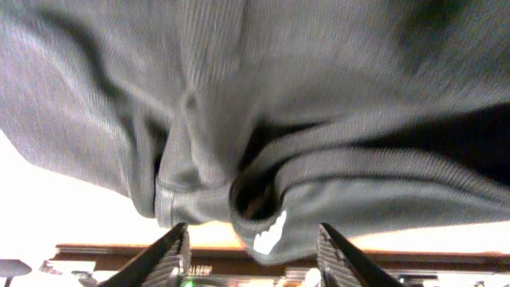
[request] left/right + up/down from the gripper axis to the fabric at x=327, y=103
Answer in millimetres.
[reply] The gripper should go 31 mm right and 39 mm up.
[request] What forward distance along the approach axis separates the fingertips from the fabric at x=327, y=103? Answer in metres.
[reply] About 0.035 m, forward only.
